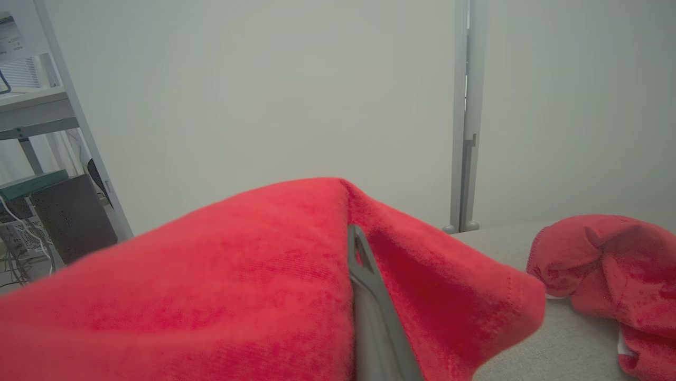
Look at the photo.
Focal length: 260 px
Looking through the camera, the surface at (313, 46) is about 60 centimetres away.
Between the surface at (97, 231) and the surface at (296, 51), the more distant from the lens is the surface at (97, 231).
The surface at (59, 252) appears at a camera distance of 108 centimetres.
